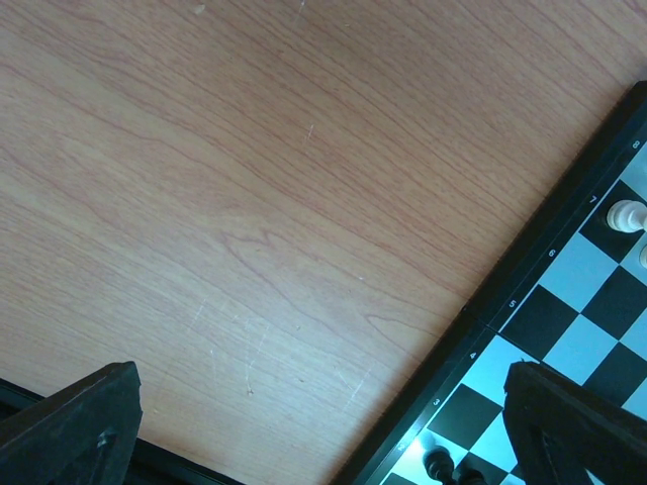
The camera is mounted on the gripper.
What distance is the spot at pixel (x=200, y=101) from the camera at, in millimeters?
Approximately 173 millimeters.
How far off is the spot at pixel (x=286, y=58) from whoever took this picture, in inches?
Approximately 6.8 inches.
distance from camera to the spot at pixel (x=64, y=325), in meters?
Approximately 0.188 meters.
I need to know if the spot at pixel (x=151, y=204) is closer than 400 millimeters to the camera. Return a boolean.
True
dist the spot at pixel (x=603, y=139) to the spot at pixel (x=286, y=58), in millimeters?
Approximately 158 millimeters.
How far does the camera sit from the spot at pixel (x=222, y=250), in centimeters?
Approximately 18.9 centimeters.
